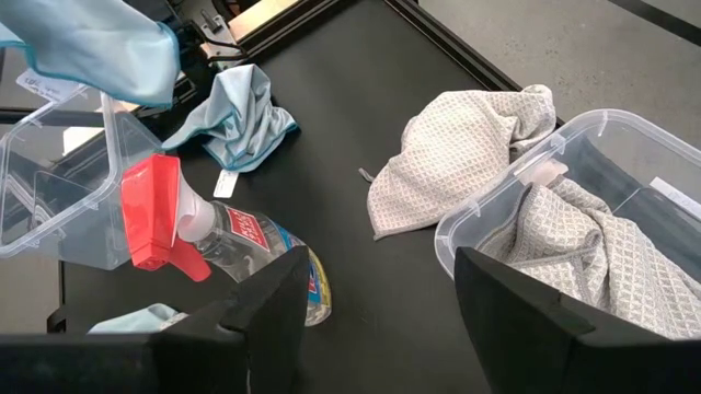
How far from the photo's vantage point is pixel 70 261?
0.489 metres

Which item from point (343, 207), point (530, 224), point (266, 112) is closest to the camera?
point (530, 224)

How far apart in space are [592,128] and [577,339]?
288 mm

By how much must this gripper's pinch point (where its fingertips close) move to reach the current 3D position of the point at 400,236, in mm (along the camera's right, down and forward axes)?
(50, 28, 329)

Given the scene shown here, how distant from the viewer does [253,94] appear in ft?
1.811

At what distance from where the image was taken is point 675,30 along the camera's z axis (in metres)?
1.416

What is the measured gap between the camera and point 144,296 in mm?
517

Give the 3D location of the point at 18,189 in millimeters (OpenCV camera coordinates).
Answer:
(-475, -13, 498)

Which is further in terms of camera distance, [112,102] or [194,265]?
[112,102]

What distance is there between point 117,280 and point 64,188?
8.01 inches

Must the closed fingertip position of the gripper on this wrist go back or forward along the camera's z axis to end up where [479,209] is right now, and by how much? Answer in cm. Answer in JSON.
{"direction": "forward", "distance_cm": 17.2}

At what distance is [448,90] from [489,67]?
62mm

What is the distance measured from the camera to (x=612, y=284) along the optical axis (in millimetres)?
259

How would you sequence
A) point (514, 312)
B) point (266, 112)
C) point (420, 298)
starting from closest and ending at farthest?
point (514, 312) < point (420, 298) < point (266, 112)

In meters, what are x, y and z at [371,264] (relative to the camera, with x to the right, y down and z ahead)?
(0.025, 0.080, 0.434)

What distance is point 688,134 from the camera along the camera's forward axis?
4.050ft

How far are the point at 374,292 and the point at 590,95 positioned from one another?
1.452 metres

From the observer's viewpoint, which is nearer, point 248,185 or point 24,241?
point 24,241

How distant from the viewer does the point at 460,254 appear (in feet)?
0.337

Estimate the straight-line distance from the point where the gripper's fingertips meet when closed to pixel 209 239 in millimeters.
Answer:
194

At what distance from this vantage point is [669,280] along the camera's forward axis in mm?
271

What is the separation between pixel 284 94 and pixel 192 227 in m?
0.426

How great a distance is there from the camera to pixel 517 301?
0.073 metres

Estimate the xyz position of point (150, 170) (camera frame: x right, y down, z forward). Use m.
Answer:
(-0.129, -0.018, 0.225)

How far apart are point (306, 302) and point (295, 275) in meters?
0.020

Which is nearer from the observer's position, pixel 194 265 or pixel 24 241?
pixel 194 265

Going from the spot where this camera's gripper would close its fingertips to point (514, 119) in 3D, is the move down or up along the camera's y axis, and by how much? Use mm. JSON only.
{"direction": "up", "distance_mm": 109}
